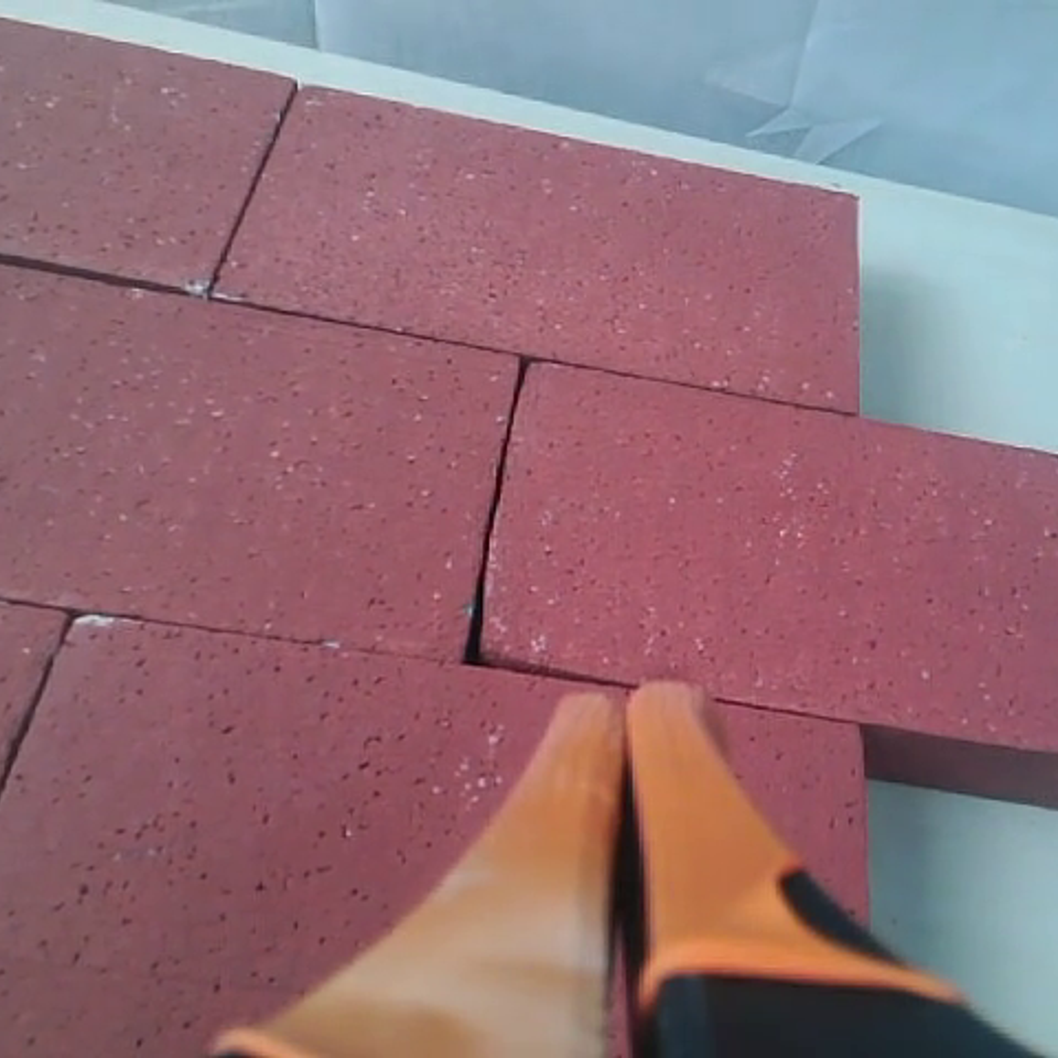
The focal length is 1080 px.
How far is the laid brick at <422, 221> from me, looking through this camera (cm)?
41.4cm
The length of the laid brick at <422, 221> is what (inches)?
9.2in
